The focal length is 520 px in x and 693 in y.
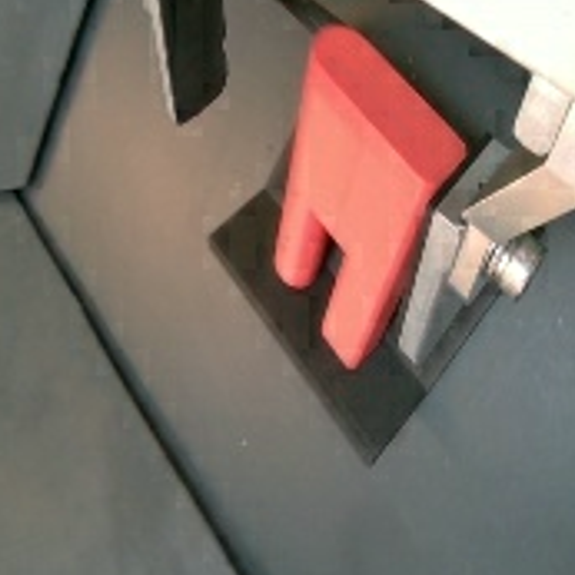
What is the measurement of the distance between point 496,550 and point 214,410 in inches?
6.71

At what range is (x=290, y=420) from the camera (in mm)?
300

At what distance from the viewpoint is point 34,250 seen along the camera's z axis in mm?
389

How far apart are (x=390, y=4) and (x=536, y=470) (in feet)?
0.585

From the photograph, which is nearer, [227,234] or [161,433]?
[227,234]

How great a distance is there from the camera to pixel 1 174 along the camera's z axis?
0.391m

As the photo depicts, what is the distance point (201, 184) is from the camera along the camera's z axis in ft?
1.047

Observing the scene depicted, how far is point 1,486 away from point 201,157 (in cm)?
20.5

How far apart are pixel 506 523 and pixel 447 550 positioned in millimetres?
32

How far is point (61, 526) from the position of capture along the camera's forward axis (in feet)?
1.051

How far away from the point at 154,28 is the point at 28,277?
28.4 centimetres

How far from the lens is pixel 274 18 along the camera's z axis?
0.286m

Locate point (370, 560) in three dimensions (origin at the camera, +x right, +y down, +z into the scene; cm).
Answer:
(4.5, 11.1, 28.1)

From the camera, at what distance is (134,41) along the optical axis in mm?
338

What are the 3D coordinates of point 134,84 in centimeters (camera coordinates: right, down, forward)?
(-10.1, -10.1, 34.0)

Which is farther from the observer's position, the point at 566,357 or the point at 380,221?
the point at 566,357

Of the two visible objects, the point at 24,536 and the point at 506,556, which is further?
the point at 24,536

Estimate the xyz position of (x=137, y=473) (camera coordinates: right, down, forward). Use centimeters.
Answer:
(-9.8, 9.1, 33.3)

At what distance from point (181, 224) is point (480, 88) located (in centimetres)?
18.4

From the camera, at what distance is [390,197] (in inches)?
7.12

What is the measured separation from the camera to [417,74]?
252 mm

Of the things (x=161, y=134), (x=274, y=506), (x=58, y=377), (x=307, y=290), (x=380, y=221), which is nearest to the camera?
(x=380, y=221)

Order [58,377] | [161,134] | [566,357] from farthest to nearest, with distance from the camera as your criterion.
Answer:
[58,377] → [161,134] → [566,357]
